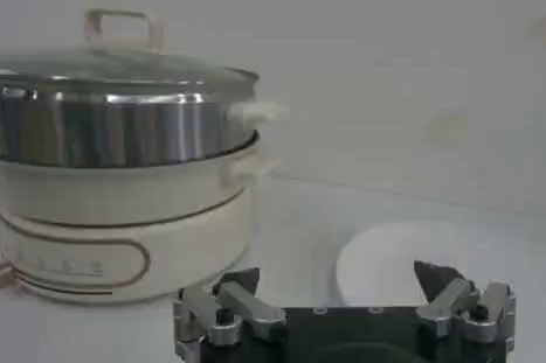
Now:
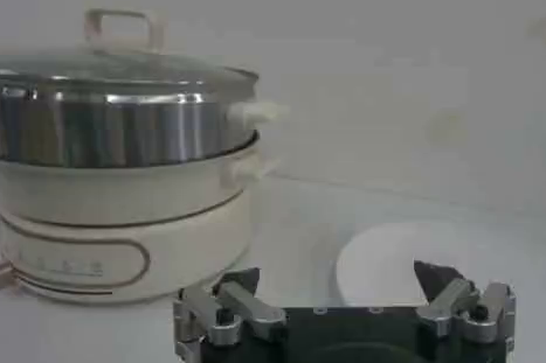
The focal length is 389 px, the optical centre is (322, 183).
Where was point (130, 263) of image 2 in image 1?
moved
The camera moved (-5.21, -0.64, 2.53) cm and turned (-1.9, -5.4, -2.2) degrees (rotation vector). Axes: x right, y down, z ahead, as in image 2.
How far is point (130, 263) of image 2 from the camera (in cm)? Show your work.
Same point in image 1: it moved, so can't triangulate
Depth by eye ≈ 26.0 cm
